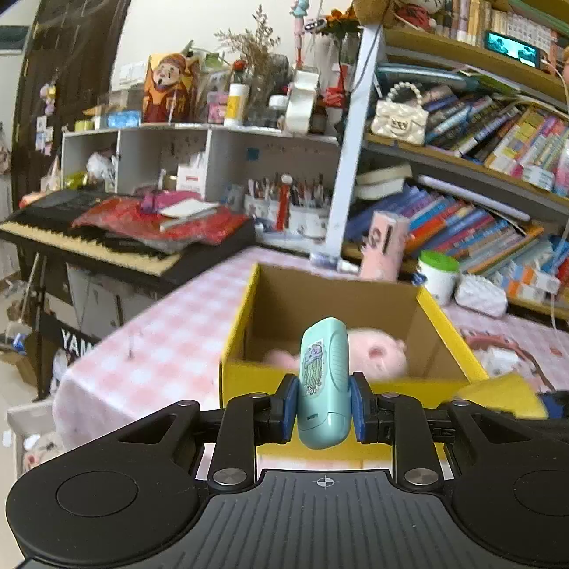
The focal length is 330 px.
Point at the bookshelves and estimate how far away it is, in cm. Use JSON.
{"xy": [479, 172], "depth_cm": 73.5}
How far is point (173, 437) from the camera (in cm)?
7.1
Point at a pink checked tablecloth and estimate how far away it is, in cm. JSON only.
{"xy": [159, 333], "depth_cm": 44.2}
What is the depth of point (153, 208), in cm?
75.8
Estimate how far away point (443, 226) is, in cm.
81.1
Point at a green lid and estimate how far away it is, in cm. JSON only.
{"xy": [439, 261], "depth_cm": 70.7}
